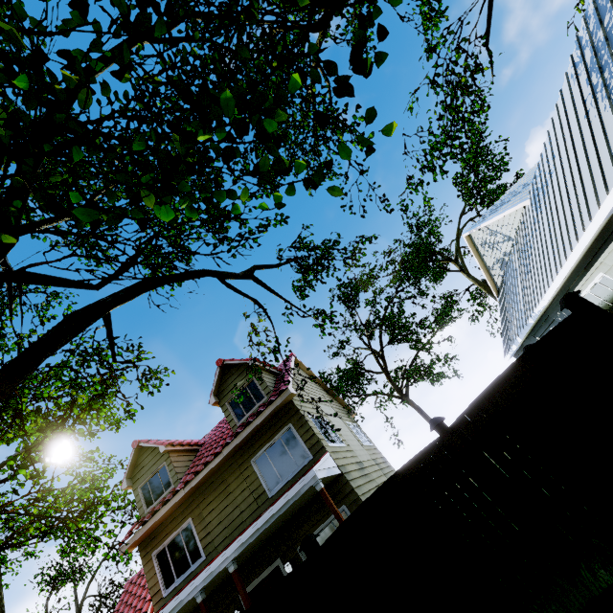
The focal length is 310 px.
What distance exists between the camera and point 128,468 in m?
12.6

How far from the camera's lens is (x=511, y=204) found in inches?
577

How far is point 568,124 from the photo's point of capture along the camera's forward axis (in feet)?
28.9

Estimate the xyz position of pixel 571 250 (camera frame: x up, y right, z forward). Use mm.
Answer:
(1622, 7669, 8875)

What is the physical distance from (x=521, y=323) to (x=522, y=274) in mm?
2395

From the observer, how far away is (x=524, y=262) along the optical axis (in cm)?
1437

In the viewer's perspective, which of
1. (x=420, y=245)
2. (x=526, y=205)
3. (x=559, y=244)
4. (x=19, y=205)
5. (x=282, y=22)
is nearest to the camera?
(x=19, y=205)

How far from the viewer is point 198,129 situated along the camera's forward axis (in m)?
2.46

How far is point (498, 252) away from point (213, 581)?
20.1 metres

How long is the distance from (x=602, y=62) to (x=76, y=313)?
39.7ft

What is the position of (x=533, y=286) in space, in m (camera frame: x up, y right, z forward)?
(0.83, 9.58, 12.91)

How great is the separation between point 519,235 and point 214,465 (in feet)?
55.7

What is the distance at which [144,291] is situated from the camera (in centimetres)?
634

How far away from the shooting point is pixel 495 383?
471 cm

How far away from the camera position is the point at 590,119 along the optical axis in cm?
756

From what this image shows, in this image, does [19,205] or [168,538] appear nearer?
[19,205]

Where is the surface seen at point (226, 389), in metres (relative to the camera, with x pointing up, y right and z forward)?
(-3.38, -3.26, 12.49)

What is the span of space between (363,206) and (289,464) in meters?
10.2

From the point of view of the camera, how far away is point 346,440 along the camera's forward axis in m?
12.9

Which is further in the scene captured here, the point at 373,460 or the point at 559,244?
the point at 373,460

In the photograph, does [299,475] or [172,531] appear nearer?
[299,475]

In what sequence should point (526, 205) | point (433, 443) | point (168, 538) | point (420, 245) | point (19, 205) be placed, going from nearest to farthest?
point (19, 205)
point (433, 443)
point (168, 538)
point (526, 205)
point (420, 245)

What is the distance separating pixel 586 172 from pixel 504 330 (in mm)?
14112
